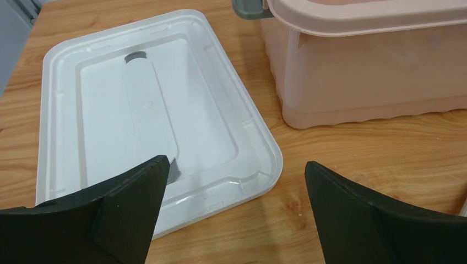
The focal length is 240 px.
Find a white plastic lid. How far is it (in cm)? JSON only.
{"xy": [110, 110], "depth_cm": 27.5}
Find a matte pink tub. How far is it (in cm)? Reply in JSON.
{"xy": [358, 66], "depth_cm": 15.9}
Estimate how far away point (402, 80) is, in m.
0.18
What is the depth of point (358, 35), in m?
0.13
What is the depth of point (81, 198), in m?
0.08
